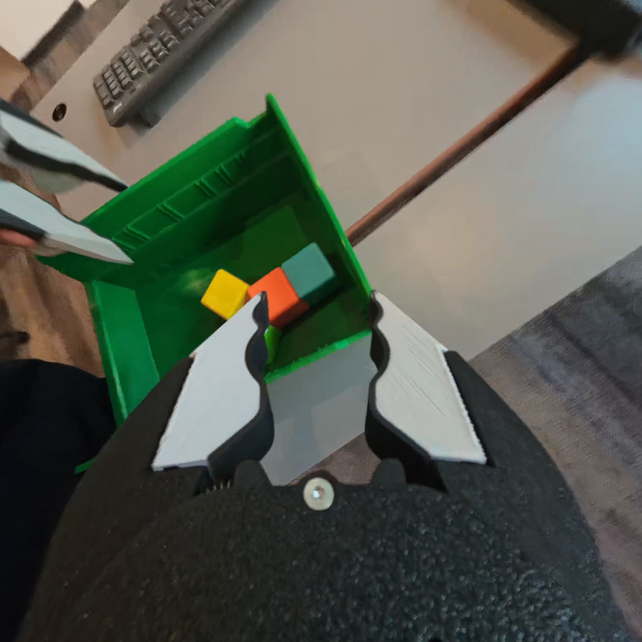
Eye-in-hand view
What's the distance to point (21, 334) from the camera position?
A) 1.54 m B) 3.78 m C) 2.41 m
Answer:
A) 1.54 m
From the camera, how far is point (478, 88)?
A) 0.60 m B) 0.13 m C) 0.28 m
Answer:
C) 0.28 m
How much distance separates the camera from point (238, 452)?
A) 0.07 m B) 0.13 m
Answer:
A) 0.07 m
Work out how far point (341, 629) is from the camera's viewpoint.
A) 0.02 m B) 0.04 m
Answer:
B) 0.04 m
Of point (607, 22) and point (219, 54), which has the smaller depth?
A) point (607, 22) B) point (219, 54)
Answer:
A) point (607, 22)
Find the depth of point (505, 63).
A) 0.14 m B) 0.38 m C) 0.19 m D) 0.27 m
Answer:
D) 0.27 m
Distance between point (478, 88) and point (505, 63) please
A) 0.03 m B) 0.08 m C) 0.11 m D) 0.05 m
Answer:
A) 0.03 m
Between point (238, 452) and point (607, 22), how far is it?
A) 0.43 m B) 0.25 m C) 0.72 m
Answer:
A) 0.43 m
